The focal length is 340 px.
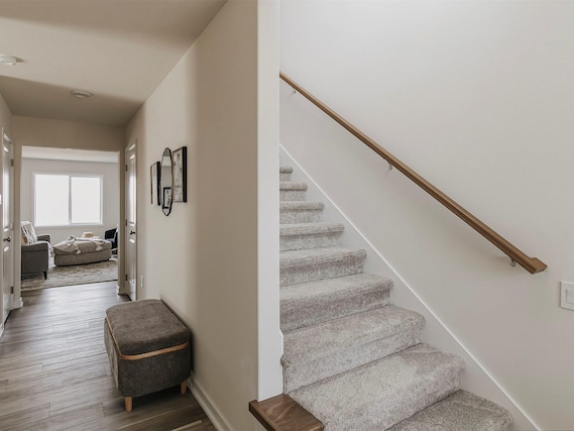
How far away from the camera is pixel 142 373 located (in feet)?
7.28

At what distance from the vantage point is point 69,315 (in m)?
4.13

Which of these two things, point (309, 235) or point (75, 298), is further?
point (75, 298)

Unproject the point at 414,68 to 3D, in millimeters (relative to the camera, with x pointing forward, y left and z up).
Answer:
(2266, -844, 979)

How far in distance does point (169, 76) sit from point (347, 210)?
192 centimetres

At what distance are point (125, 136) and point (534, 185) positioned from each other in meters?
4.95

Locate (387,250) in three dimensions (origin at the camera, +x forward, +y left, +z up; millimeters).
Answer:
(2476, -733, -256)

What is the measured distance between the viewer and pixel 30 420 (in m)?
2.12

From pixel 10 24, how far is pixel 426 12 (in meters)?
2.63

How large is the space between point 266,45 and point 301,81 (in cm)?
185

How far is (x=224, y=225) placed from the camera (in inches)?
77.8

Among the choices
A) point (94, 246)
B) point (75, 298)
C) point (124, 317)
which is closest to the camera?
point (124, 317)

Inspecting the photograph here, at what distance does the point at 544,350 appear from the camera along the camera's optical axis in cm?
163

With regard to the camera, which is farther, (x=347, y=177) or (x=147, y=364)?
(x=347, y=177)

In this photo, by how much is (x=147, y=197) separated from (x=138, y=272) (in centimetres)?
103

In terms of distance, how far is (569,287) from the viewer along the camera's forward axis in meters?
1.54

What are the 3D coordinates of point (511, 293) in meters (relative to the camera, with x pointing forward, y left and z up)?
(1.75, -1.16, -0.40)

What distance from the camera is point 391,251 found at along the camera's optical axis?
2.44m

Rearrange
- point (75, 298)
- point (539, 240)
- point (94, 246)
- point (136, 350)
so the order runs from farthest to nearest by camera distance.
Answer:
point (94, 246) → point (75, 298) → point (136, 350) → point (539, 240)

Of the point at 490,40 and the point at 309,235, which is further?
the point at 309,235

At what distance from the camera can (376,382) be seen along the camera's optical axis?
1.75 metres

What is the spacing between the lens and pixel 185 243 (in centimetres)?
258

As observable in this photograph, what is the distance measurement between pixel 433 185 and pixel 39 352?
360 cm
